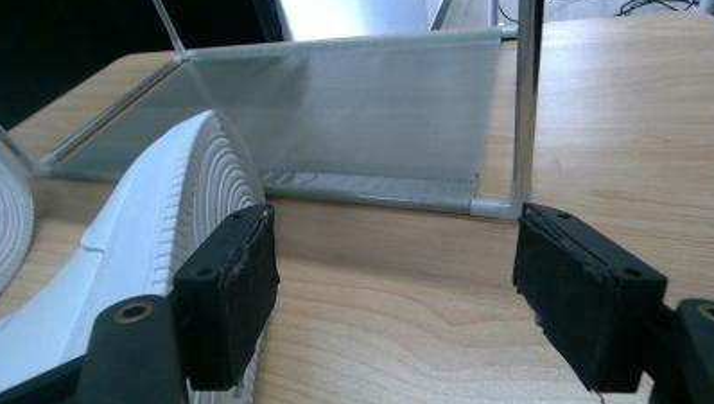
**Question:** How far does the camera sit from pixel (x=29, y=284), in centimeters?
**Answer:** 30

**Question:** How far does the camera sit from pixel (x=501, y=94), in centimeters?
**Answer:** 34

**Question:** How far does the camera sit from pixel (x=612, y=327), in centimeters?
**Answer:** 7

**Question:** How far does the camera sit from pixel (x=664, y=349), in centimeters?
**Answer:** 6

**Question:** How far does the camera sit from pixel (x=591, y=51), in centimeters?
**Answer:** 36

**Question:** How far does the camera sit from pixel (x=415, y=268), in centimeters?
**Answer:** 23

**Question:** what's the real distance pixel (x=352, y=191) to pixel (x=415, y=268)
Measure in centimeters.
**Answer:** 8

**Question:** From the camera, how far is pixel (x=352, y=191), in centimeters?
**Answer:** 28

